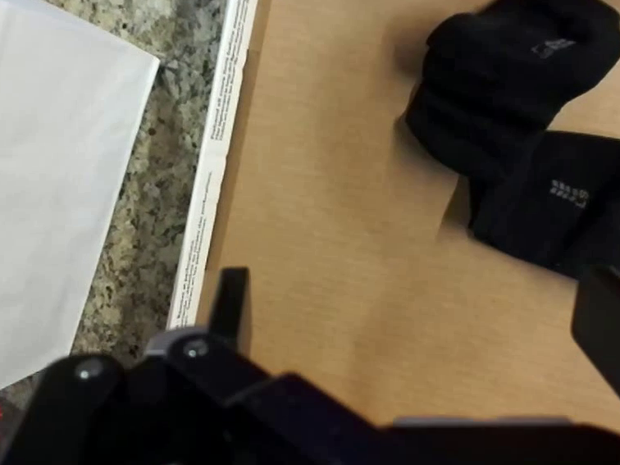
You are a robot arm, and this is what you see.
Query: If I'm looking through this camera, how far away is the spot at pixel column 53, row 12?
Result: 12.7 in
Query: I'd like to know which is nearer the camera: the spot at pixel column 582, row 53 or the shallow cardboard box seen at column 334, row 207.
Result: the spot at pixel column 582, row 53
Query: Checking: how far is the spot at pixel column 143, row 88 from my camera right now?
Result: 16.0 in
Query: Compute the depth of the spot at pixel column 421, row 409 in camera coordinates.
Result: 15.9 in
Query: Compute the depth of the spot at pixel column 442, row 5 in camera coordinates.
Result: 14.7 in
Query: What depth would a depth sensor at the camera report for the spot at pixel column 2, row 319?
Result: 14.2 in
